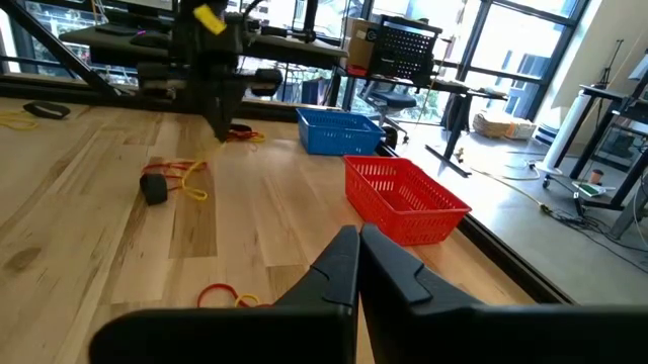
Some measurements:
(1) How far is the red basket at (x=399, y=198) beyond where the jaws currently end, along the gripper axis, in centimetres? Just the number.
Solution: 36.5
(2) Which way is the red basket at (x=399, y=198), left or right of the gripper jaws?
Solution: right
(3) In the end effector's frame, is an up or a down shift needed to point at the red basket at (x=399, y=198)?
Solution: down
